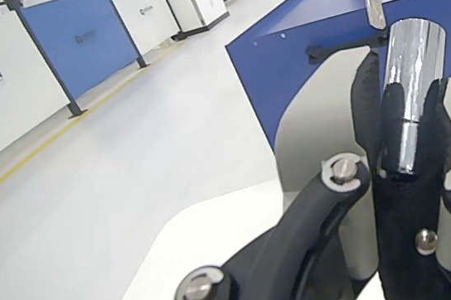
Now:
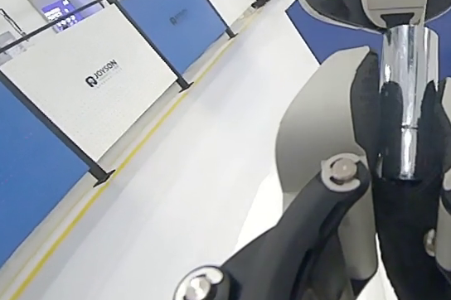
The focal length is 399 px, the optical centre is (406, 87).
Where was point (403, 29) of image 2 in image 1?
moved
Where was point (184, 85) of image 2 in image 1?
[76, 112]
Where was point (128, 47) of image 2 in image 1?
[18, 60]
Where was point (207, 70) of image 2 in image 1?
[106, 98]
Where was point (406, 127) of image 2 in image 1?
moved
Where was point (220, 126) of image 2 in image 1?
[112, 162]
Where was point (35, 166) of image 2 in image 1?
out of view
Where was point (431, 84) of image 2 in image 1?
moved
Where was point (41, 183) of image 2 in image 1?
out of view
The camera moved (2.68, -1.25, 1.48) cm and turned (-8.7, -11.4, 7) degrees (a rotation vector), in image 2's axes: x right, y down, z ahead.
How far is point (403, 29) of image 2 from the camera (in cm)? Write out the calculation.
In image 1: it moved, so can't triangulate
Depth by eye ~ 12.6 cm
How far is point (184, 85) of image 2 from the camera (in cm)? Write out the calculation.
In image 1: (76, 112)
Lens distortion: too large to triangulate
Depth by eye ~ 426.6 cm
